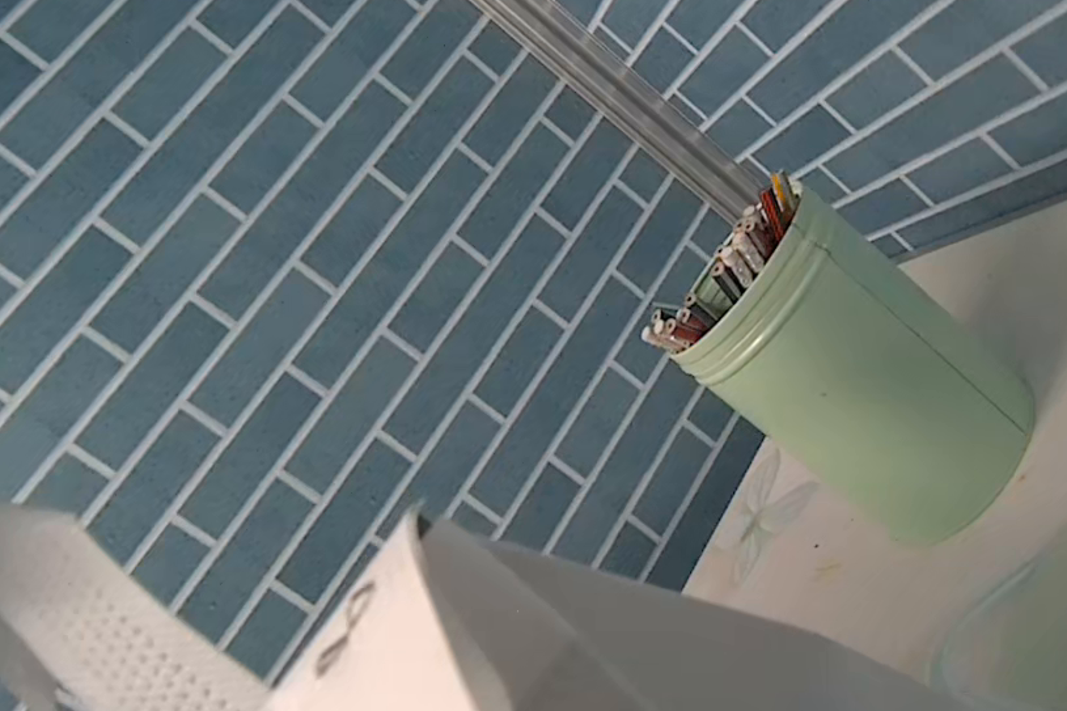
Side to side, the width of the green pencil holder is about 9.9 centimeters.
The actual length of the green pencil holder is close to 15.9 centimeters.
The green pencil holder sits 41.6 centimeters from the camera.
